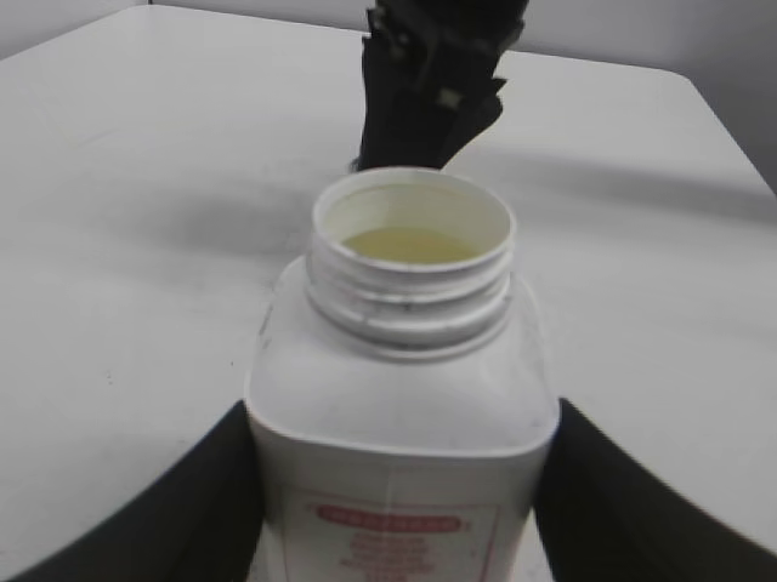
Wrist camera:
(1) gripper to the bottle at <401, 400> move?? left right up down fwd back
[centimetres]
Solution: left 0.1 cm, then up 2.3 cm, then back 1.8 cm
